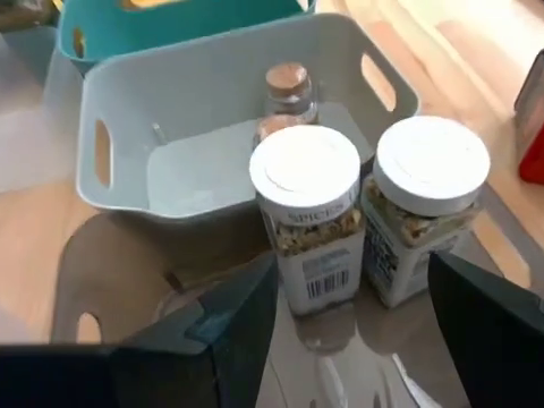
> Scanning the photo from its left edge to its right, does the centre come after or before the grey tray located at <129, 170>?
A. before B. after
B
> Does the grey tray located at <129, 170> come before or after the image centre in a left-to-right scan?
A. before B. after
A
